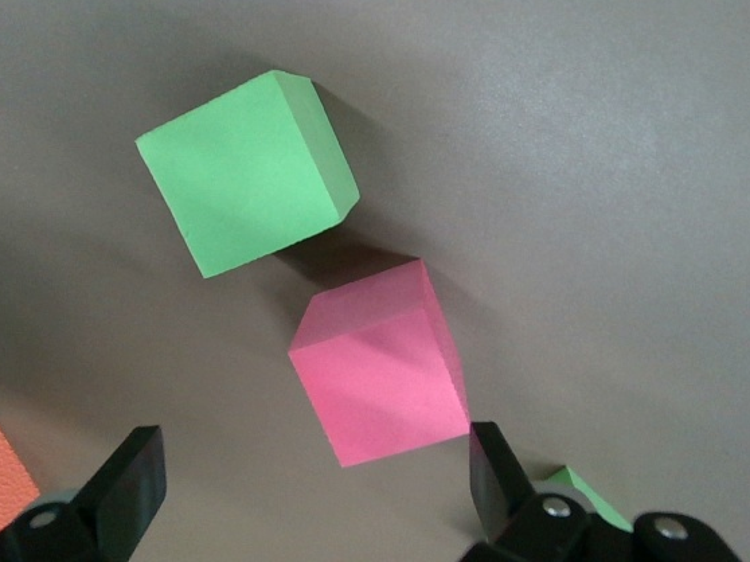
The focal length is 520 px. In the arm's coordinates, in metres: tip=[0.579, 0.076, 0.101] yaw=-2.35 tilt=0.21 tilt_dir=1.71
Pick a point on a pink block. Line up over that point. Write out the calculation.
Pink block: pixel (374, 356)
Where the gripper would land: (337, 364)
Offset right in the image ≈ 0.014 m
Offset up in the image ≈ 0.004 m
Image right, in the arm's axes = (cos(yaw), sin(yaw)) = (cos(-2.35), sin(-2.35)) = (-0.703, -0.711)
Image up, in the arm's axes = (-sin(yaw), cos(yaw)) = (0.711, -0.703)
Move = offset right × image right + offset up × image up = 0.014 × (-0.703, -0.711) + 0.004 × (0.711, -0.703) = (-0.007, -0.013) m
Goal = tip + move = (0.579, 0.076) + (-0.007, -0.013) = (0.572, 0.063) m
Distance to move = √((-0.007)² + (-0.013)²) = 0.015 m
Lined up already (within 0.02 m)? 0.015 < 0.02, so yes
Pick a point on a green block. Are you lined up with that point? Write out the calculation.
Green block: pixel (249, 168)
Where the gripper would land: (337, 364)
Offset right in the image ≈ -0.031 m
Offset up in the image ≈ 0.077 m
Image right, in the arm's axes = (cos(yaw), sin(yaw)) = (cos(-2.35), sin(-2.35)) = (-0.703, -0.711)
Image up, in the arm's axes = (-sin(yaw), cos(yaw)) = (0.711, -0.703)
Move = offset right × image right + offset up × image up = -0.031 × (-0.703, -0.711) + 0.077 × (0.711, -0.703) = (0.077, -0.032) m
Goal = tip + move = (0.579, 0.076) + (0.077, -0.032) = (0.656, 0.044) m
Distance to move = √(0.077² + (-0.032)²) = 0.083 m
Lined up (within 0.02 m)? 0.083 ≥ 0.02, so no
